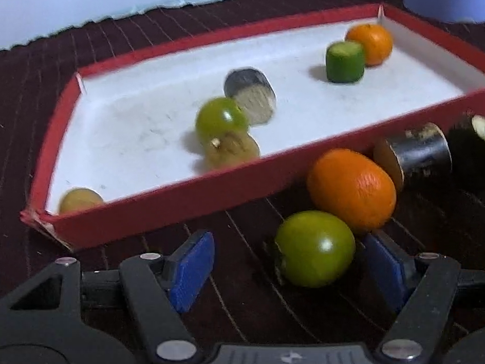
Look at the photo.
Quick check: is the green tomato located at column 315, row 244 too wide for fingers that open to 60 mm?
Nope.
The green tomato located at column 315, row 244 stays where it is. Does the red tray located at column 120, row 128 need to move up or down in the image to get there?
Down.
To reach where the red tray located at column 120, row 128 sits, must the green tomato located at column 315, row 244 move closer to the camera or farther from the camera?
Farther.
Look at the red tray located at column 120, row 128: is the green tomato located at column 315, row 244 to its left or its right in the photo?
Right.
